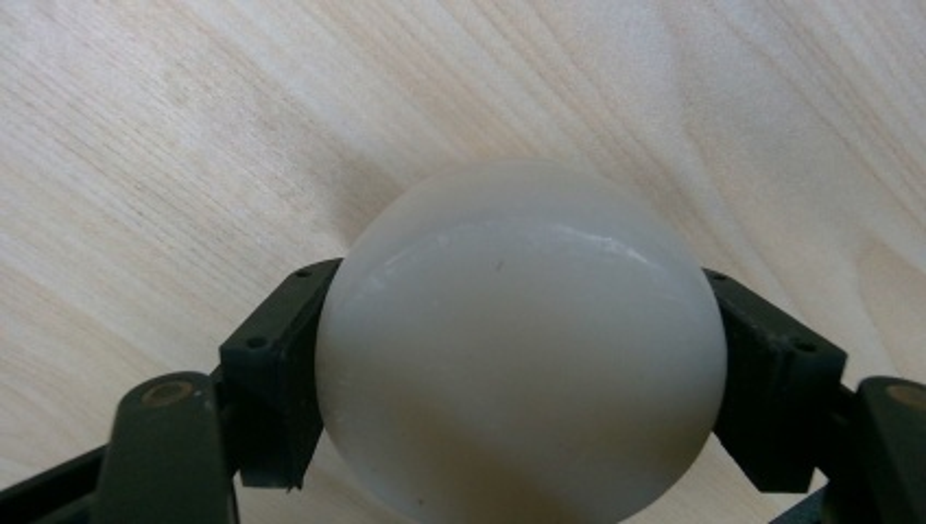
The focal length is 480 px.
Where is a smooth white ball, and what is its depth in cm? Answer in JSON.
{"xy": [523, 356], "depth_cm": 6.9}
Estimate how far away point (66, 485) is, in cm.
5.8
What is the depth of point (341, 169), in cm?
11.1
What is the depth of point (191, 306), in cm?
12.4
